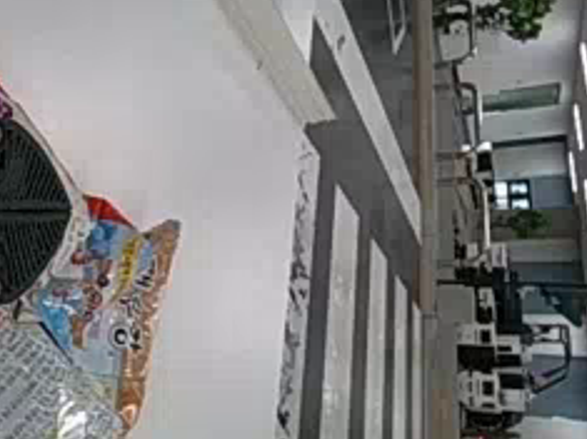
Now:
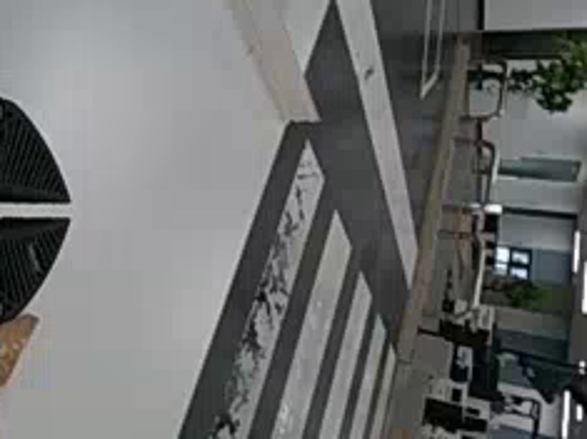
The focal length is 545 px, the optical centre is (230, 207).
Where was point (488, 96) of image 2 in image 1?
[457, 37]
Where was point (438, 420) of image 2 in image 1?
[472, 364]
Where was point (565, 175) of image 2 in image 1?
[547, 99]
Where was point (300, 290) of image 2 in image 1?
[319, 271]
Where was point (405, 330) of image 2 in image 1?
[424, 285]
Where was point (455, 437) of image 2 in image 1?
[493, 377]
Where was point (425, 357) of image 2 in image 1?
[449, 307]
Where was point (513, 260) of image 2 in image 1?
[512, 193]
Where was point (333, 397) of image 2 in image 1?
[370, 367]
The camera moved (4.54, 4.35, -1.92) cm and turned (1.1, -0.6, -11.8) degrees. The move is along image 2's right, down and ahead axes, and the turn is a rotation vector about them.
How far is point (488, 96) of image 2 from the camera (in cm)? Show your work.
In image 1: (457, 37)
Lens distortion: small
With the camera's turn undone = (457, 37) rotated by (-1.1, 0.6, 11.8) degrees = (492, 98)
Shift in x = 492 − 488 = 4 px, too small to triangulate
Depth ≈ 821.0 cm
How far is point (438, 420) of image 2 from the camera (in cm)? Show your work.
In image 1: (472, 364)
Lens distortion: small
With the camera's turn undone = (472, 364) rotated by (-1.1, 0.6, 11.8) degrees = (442, 423)
Shift in x = 442 − 438 = 4 px, too small to triangulate
Depth ≈ 833.0 cm
